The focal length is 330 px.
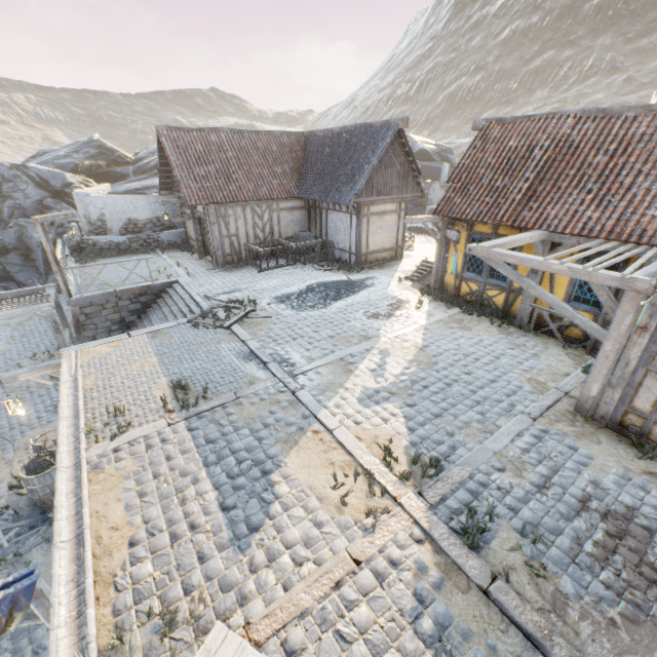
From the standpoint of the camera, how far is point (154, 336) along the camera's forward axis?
32.5 ft

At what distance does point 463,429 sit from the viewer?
250 inches

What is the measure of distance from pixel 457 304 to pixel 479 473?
714 cm

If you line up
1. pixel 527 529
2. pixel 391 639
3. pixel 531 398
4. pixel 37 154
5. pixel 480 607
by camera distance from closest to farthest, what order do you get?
pixel 391 639 → pixel 480 607 → pixel 527 529 → pixel 531 398 → pixel 37 154

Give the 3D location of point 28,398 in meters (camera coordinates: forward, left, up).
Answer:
(12.42, 11.35, -2.66)

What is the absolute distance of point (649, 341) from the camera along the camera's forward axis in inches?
216

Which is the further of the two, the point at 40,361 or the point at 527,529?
the point at 40,361

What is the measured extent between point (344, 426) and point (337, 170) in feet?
41.4

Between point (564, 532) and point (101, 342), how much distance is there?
1136 cm

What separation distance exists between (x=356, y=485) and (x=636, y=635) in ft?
11.4

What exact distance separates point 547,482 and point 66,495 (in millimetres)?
7647

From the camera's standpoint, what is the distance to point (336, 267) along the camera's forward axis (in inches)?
626

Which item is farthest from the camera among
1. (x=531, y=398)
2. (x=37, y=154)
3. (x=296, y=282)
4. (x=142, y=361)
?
(x=37, y=154)

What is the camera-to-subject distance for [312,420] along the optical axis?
662 cm

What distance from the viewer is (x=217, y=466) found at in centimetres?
564

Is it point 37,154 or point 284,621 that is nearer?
point 284,621

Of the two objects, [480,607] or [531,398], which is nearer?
[480,607]

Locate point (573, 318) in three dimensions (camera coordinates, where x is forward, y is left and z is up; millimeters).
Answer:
(6363, -4743, 189)

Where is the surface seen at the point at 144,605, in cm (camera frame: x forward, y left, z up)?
(389, 218, -328)

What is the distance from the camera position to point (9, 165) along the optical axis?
23.3m

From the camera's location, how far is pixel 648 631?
3635mm

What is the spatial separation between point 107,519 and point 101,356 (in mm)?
5413

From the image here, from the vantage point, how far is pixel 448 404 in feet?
23.0
